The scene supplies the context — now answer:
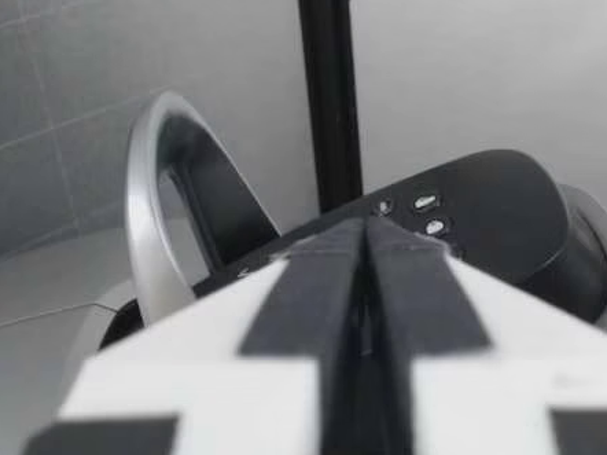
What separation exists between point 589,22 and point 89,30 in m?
0.35

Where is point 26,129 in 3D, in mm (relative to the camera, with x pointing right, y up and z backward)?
(-117, 41, -380)

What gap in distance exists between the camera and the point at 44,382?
0.927 ft

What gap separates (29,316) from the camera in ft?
1.03

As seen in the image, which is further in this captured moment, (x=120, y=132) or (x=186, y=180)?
(x=120, y=132)

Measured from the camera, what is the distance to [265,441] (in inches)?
2.31

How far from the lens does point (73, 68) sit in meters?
0.38

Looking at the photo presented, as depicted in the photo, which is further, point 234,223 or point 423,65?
point 423,65

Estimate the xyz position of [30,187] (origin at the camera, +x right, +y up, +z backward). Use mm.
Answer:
(-118, 17, -390)

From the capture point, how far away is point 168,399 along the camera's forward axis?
0.06m

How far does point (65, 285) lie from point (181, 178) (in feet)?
0.25

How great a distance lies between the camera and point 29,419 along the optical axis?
0.27 meters

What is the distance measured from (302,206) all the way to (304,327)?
0.42m

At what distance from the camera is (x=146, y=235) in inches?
8.04

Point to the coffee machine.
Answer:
(485, 206)

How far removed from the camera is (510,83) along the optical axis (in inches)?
21.69
